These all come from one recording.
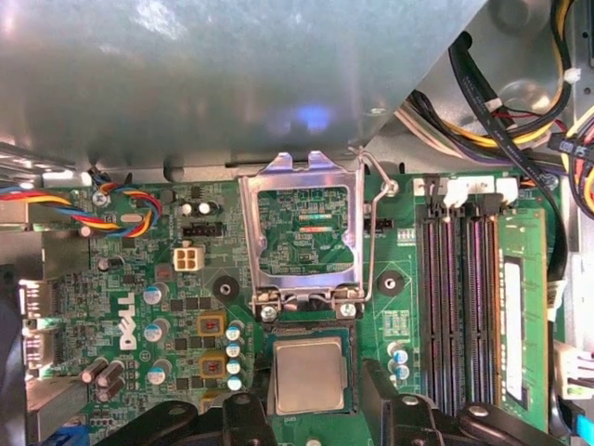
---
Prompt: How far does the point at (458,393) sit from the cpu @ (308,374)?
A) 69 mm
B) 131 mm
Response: A) 69 mm

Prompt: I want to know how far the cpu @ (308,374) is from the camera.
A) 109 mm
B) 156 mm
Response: B) 156 mm

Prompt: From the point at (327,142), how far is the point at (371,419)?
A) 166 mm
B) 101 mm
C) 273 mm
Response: B) 101 mm

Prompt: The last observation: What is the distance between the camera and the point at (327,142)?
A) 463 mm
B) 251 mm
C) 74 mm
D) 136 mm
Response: D) 136 mm

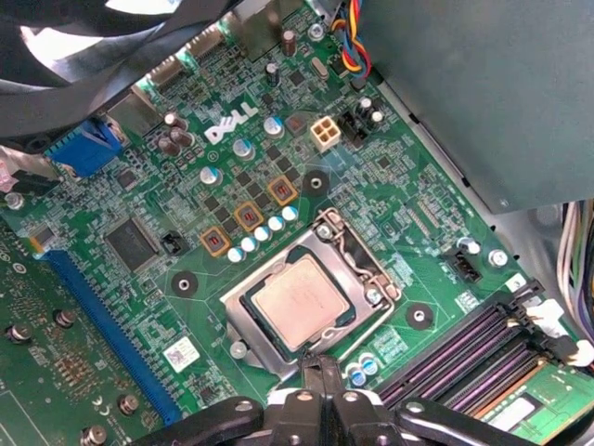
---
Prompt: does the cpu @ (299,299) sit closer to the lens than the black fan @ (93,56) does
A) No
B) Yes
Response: A) No

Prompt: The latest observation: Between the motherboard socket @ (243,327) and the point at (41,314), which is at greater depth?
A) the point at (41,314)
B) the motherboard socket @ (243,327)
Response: B) the motherboard socket @ (243,327)

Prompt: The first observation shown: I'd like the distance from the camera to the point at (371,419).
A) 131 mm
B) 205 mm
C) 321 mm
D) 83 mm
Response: A) 131 mm

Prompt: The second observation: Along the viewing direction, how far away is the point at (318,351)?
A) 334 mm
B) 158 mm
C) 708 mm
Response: B) 158 mm

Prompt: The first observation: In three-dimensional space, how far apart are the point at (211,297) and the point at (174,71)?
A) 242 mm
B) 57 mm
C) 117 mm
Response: C) 117 mm

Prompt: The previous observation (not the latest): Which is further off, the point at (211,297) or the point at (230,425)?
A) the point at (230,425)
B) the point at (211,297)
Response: B) the point at (211,297)

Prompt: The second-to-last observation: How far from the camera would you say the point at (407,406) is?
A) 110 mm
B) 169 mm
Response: A) 110 mm

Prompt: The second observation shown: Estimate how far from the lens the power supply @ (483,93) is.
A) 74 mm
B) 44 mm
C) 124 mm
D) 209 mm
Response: C) 124 mm

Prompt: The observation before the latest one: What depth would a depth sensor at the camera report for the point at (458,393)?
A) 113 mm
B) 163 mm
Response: B) 163 mm

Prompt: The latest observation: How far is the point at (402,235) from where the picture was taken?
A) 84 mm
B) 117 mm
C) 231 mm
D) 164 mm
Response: D) 164 mm

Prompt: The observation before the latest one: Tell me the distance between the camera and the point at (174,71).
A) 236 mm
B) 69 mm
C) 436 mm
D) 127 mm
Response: B) 69 mm

